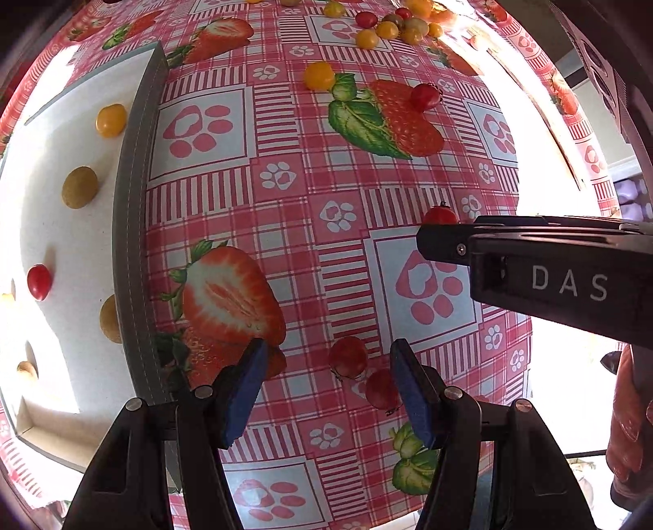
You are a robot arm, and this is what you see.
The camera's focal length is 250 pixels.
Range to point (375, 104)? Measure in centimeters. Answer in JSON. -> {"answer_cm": 14.2}
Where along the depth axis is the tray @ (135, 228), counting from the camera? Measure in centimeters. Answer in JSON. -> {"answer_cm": 10.0}
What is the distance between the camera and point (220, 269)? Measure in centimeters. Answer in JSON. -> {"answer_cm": 12.0}
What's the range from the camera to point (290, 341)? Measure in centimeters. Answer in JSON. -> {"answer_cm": 12.4}
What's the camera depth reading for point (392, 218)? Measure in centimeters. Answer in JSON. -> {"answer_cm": 13.7}
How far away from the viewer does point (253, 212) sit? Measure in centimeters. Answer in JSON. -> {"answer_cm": 12.4}
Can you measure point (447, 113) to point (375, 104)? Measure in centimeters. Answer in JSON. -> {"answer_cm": 6.6}
